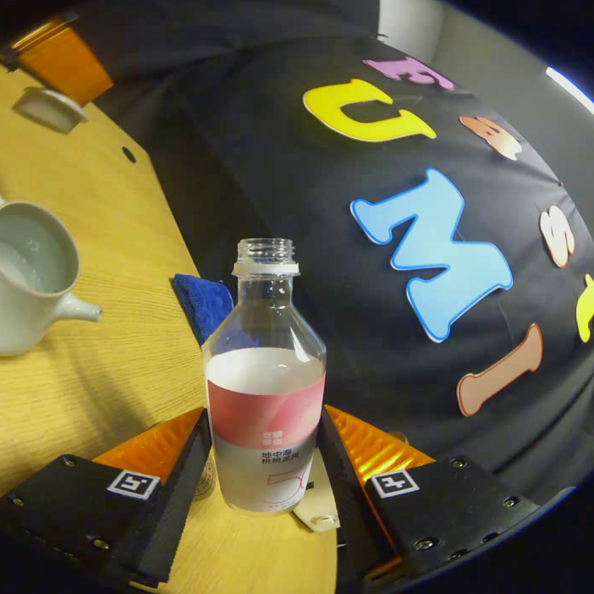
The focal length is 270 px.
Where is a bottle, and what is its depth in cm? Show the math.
Position in the image: (262, 347)
Edges: (206, 379), (324, 374)
Apparent size = sqrt((324 - 206)**2 + (379 - 374)**2) = 118 px
Physical size ~ 5.0 cm
Distance = focal length * physical size / apparent size = 270 * 5.0 / 118 = 11.4 cm
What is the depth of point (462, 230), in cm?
44.1
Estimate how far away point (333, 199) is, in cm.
48.6
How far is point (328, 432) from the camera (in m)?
0.11
